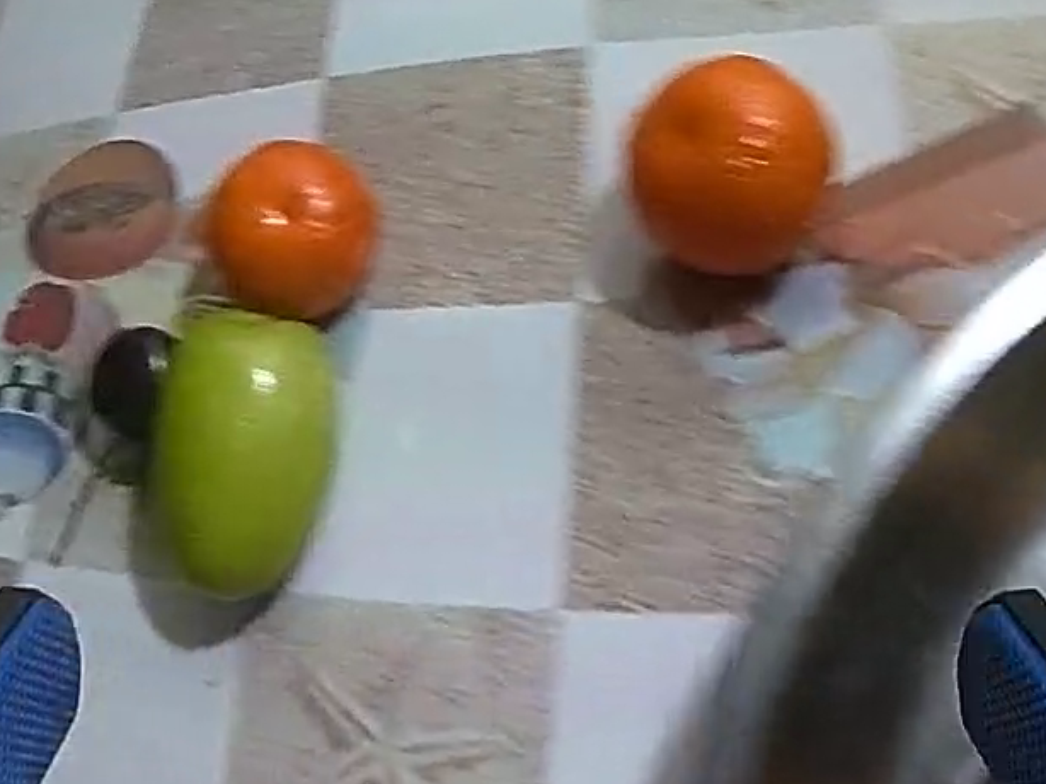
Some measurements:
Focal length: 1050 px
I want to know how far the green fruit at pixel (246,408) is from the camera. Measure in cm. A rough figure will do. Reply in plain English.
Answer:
Measured from the camera, the green fruit at pixel (246,408) is 19 centimeters away.
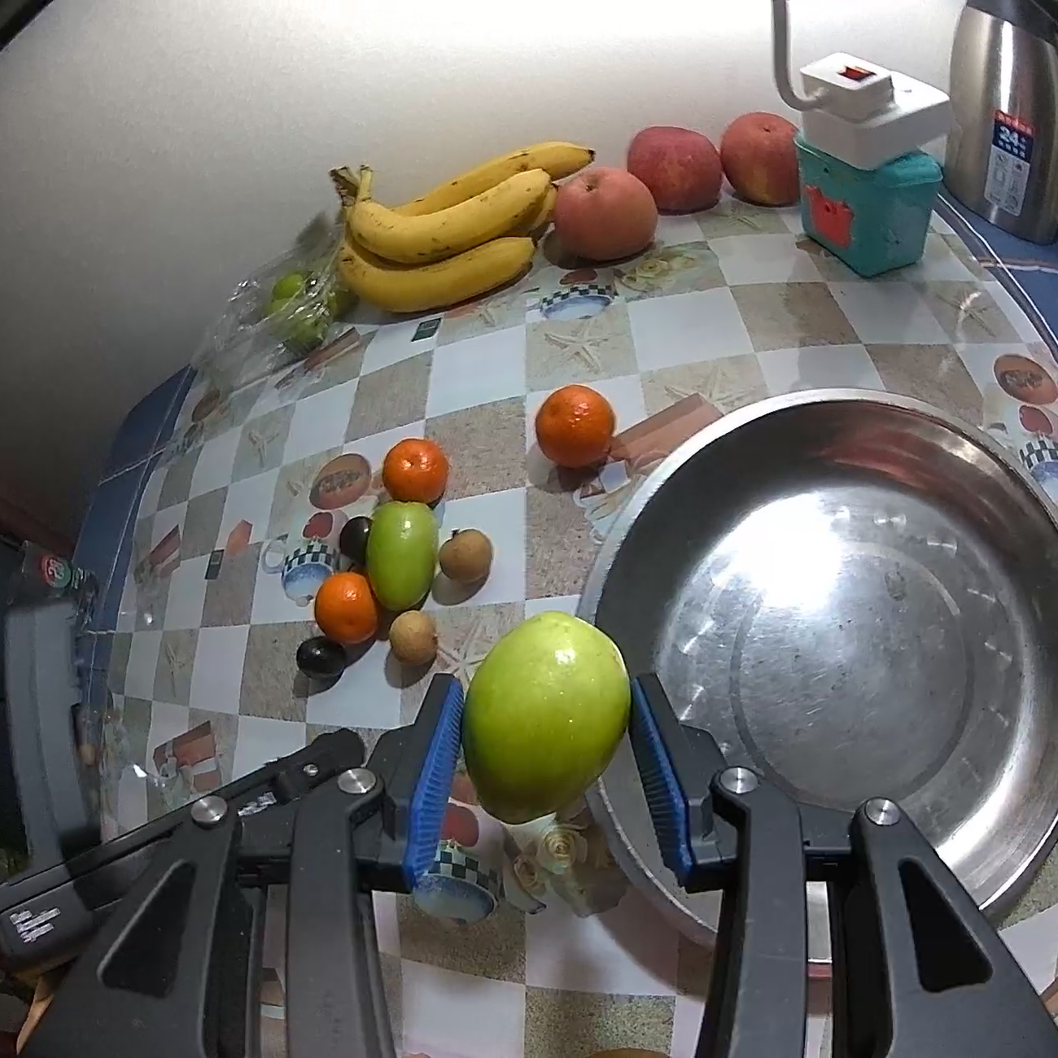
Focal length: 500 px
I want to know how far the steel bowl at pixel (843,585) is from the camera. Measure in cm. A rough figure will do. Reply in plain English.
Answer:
Measured from the camera, the steel bowl at pixel (843,585) is 19 centimeters away.
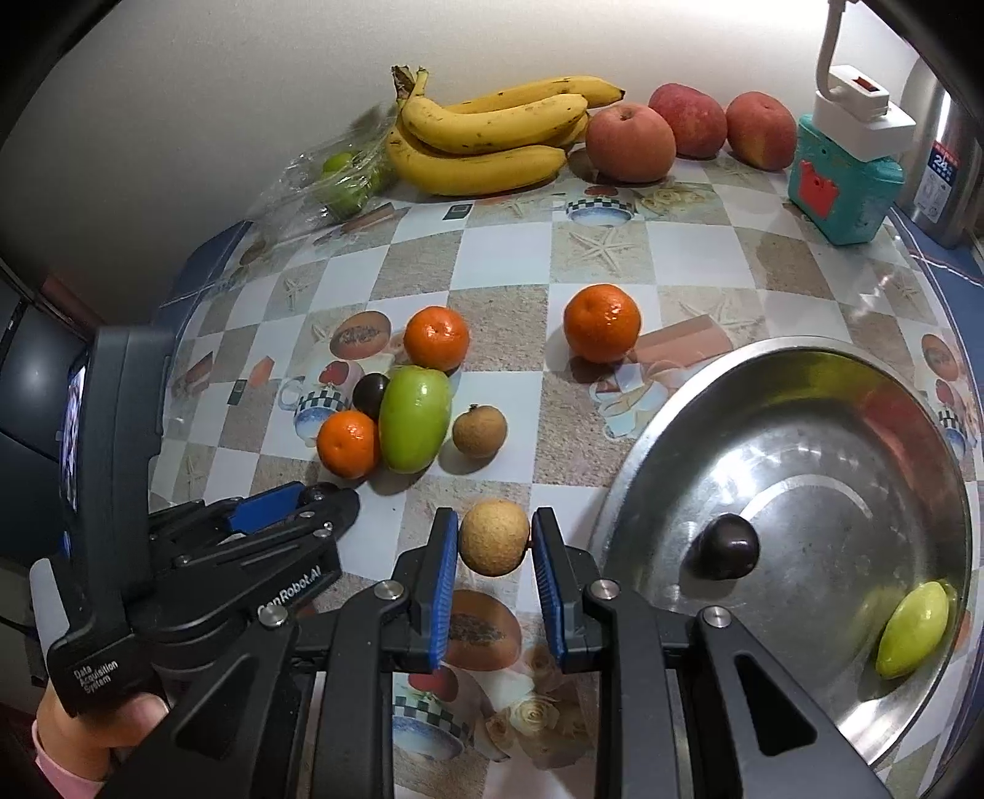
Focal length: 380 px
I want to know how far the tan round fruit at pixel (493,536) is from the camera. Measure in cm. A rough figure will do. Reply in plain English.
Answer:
Measured from the camera, the tan round fruit at pixel (493,536) is 11 centimeters away.
